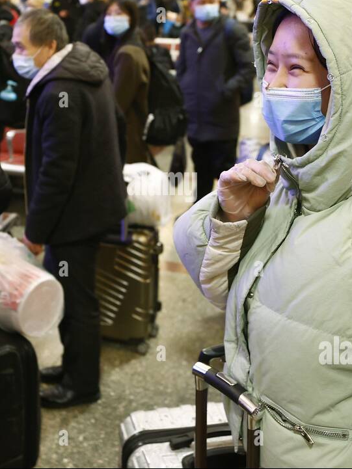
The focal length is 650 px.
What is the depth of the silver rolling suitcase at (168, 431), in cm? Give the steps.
Endpoints: (120, 444), (229, 430)
True size ≈ 30.0 cm
Size in pixels = √((229 − 120)² + (444 − 430)²) = 110 px
Depth = focal length × true size / size in pixels = 650 × 30.0 / 110 = 177.3 cm
